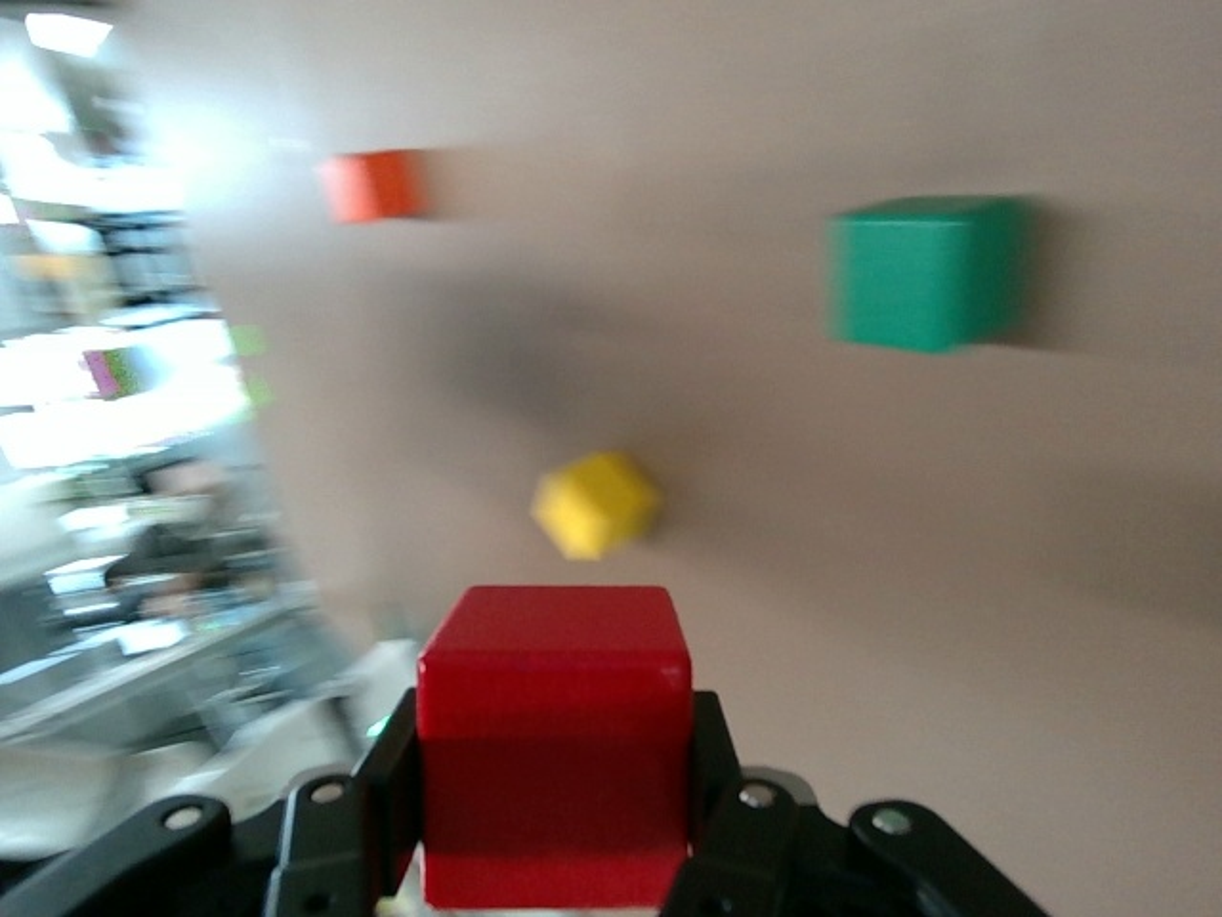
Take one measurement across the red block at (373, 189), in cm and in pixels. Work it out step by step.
Physical size: about 4.8 cm
Opposite edges: (370, 154), (377, 218)
Apparent size = sqrt((377 - 370)^2 + (218 - 154)^2) = 64 px
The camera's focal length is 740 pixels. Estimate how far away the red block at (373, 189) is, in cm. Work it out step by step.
Distance = focal length * physical size / apparent size = 740 * 4.8 / 64 = 55.5 cm
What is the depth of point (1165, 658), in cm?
28.9
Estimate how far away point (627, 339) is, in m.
0.468
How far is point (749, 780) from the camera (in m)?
0.118
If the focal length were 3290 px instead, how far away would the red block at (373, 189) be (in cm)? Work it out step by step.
Distance = focal length * physical size / apparent size = 3290 * 4.8 / 64 = 246.8 cm
